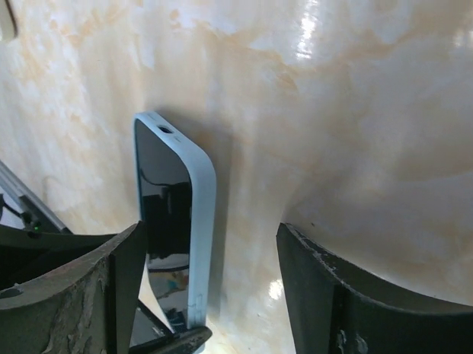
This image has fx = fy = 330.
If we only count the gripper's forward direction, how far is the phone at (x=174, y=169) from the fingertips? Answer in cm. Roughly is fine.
3 centimeters

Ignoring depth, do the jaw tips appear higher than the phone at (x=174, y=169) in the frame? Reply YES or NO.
NO

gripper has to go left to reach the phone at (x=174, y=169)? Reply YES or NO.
YES

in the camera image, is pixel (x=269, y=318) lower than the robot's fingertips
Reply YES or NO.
YES

